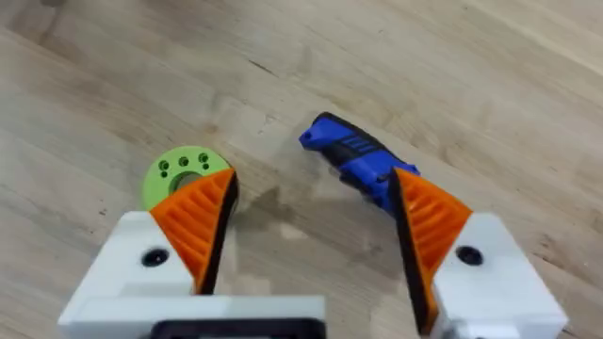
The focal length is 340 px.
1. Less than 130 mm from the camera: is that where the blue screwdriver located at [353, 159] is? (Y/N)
N
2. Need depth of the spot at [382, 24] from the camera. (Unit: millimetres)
Approximately 340 mm
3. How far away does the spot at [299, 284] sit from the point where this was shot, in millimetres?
Approximately 310 mm
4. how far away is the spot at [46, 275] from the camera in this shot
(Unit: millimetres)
Approximately 297 mm
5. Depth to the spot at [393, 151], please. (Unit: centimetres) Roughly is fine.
Approximately 33 cm
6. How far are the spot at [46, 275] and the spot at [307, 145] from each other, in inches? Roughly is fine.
Approximately 10 in
